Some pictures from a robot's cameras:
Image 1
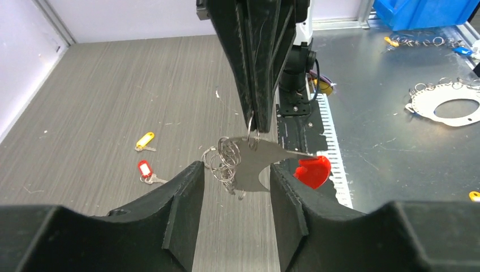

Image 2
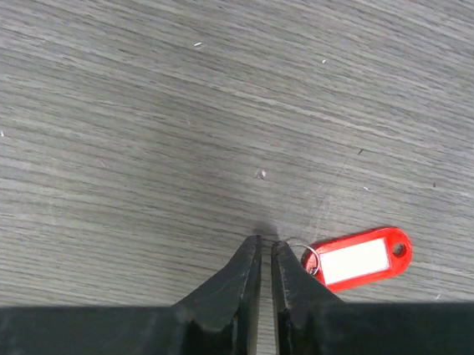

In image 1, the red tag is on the left.
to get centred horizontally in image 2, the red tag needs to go left.
